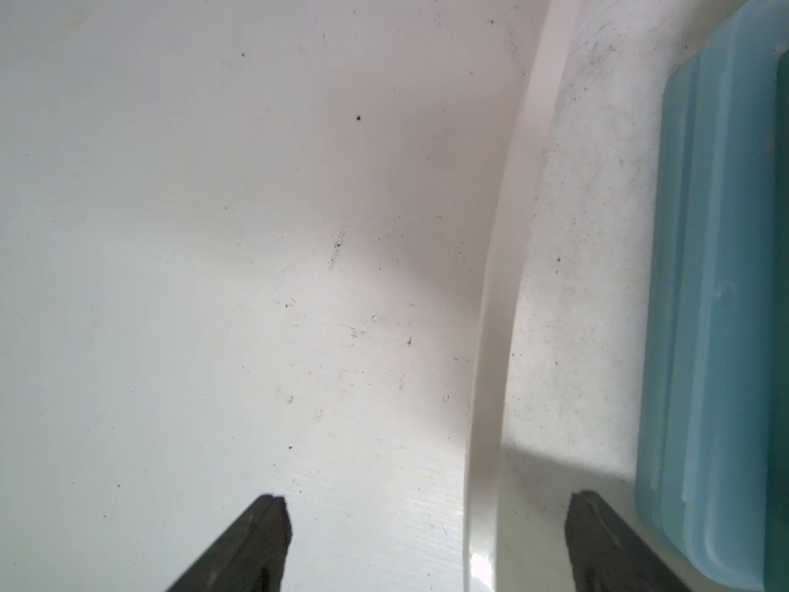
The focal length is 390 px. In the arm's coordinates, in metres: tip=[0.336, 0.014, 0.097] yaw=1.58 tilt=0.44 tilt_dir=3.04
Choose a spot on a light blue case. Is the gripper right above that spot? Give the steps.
Light blue case: pixel (701, 108)
Where the gripper would land: (422, 398)
Offset right in the picture: about 0.111 m
Offset up in the picture: about 0.116 m
Picture right, in the arm's axes = (cos(yaw), sin(yaw)) = (cos(1.58), sin(1.58)) = (-0.009, 1.000)
Picture up, in the arm's axes = (-sin(yaw), cos(yaw)) = (-1.000, -0.009)
Move = offset right * picture right + offset up * picture up = 0.111 * (-0.009, 1.000) + 0.116 * (-1.000, -0.009) = (-0.117, 0.110) m
New position = tip + move = (0.336, 0.014) + (-0.117, 0.110) = (0.219, 0.124) m
Length of the move = sqrt((-0.117)^2 + 0.110^2) = 0.161 m
Lined up (within 0.02 m)? 0.161 >= 0.02, so no
